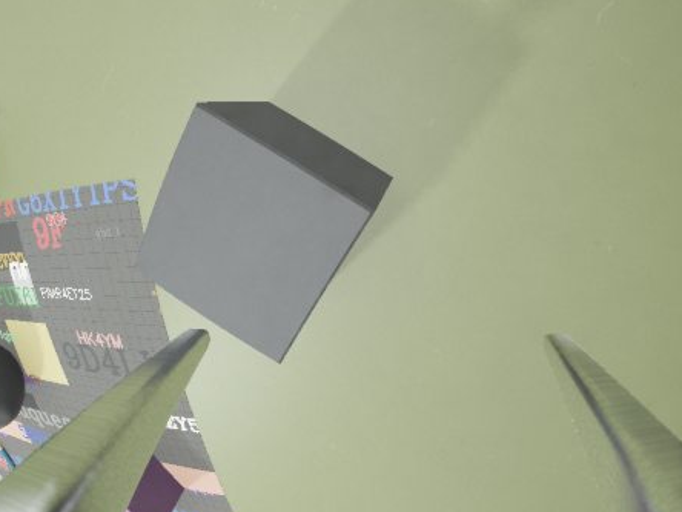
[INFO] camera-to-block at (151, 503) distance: 9.5 inches
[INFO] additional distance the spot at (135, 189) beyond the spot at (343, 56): 1.5 inches
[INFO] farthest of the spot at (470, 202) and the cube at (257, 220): the spot at (470, 202)
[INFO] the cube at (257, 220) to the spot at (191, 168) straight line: 1.0 inches
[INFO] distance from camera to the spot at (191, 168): 4.8 inches
